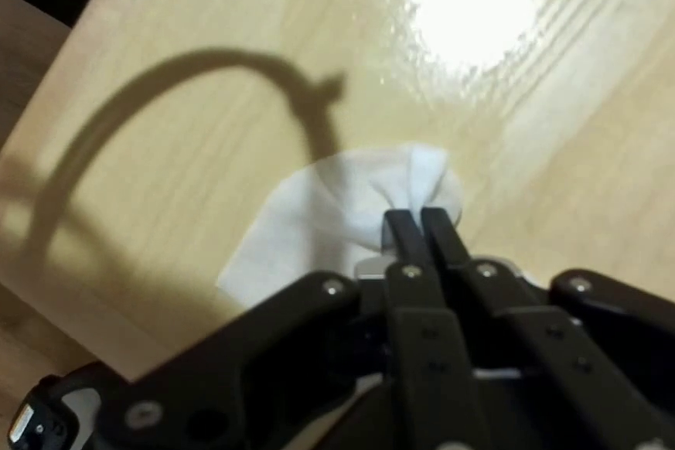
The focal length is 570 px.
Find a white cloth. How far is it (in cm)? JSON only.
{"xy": [315, 231], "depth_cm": 17.9}
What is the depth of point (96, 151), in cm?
20.0
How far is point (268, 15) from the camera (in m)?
0.190
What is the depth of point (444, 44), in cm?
17.7
